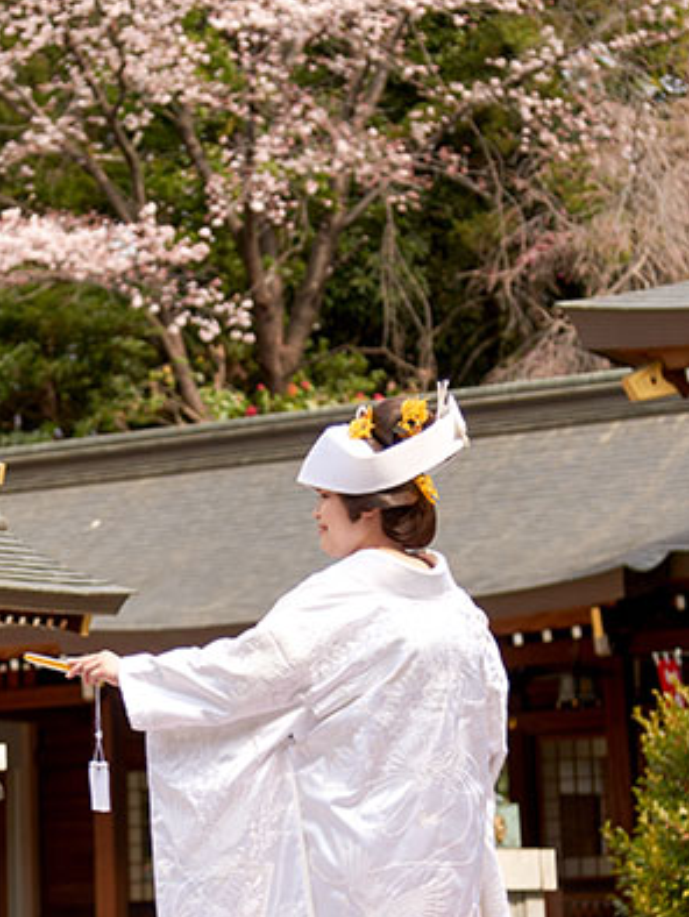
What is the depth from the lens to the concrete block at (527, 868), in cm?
1439.1
